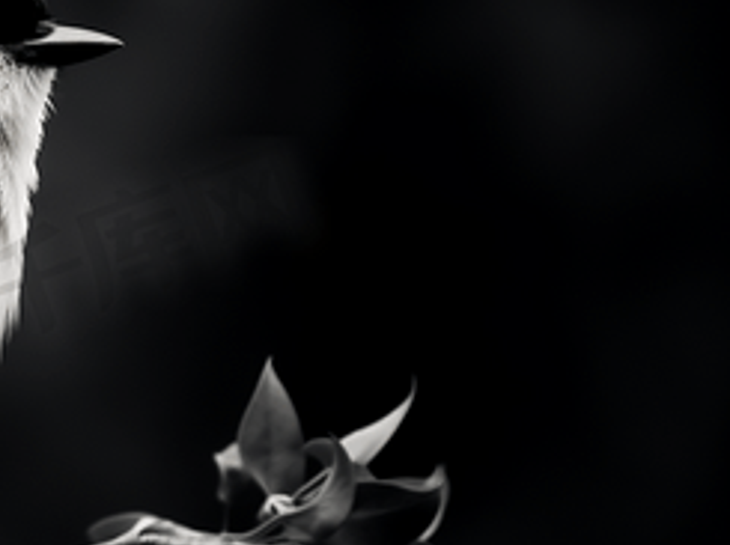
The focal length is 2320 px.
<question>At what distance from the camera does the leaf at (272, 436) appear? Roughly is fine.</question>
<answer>26 cm.</answer>
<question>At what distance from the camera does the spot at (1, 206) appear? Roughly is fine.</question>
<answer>34 cm.</answer>
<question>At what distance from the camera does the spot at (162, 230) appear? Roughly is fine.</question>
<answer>28 cm.</answer>
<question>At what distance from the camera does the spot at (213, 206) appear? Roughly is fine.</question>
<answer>28 cm.</answer>
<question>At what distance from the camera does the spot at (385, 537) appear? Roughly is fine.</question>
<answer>25 cm.</answer>
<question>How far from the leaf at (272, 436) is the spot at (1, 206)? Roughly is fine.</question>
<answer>9 cm.</answer>
